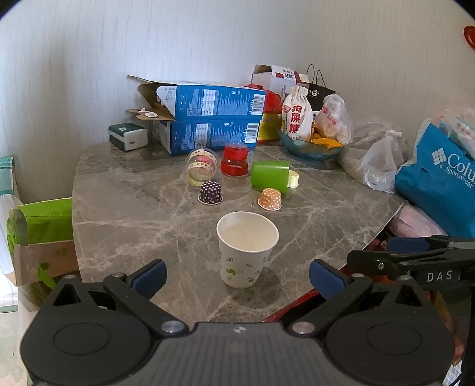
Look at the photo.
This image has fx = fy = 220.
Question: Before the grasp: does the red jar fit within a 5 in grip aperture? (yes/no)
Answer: Yes.

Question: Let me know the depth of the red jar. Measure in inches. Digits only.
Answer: 20.2

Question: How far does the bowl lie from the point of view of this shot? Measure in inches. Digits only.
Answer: 25.6

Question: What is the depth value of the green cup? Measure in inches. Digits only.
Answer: 18.3

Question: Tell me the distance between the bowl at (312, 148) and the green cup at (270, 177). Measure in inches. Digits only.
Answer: 11.0

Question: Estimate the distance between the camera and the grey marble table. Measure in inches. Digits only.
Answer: 15.2

